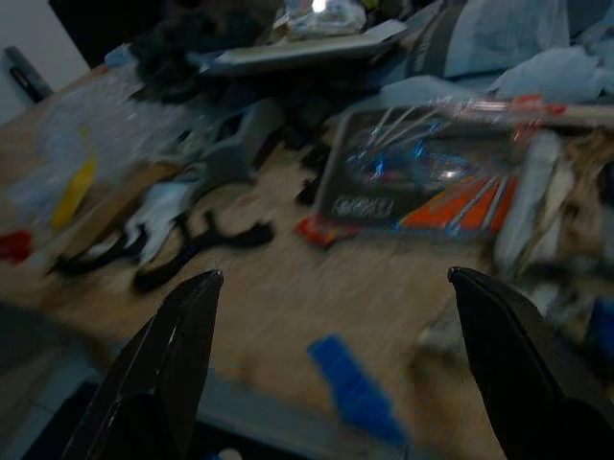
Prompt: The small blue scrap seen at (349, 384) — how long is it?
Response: 4.8 cm

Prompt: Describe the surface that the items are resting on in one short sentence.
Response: The items are on a light brown, wood-like tabletop.

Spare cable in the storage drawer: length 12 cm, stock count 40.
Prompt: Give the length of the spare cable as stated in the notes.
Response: 12 cm

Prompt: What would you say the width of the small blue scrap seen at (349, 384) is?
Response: 1.9 cm

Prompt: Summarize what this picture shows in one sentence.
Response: A dim, blurry view past two dark gripper fingers shows a cluttered workbench with a packaged set of tools or parts, plastic bags, black straps and a blue strip.

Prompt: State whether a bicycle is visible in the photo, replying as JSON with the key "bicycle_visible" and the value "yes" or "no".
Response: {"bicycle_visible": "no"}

